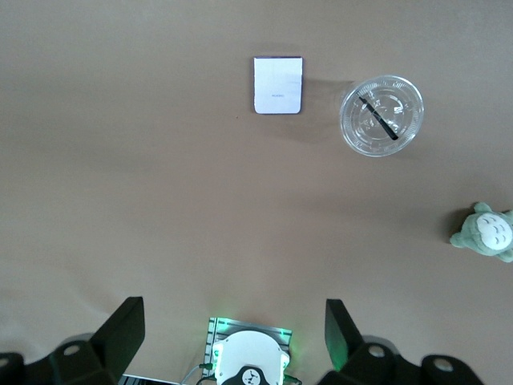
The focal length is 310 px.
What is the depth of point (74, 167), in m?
0.58
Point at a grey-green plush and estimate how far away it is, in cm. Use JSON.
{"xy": [485, 233], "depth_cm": 51.6}
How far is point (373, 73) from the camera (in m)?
0.48
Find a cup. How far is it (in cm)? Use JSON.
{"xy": [382, 115], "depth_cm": 37.5}
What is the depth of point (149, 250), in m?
0.65
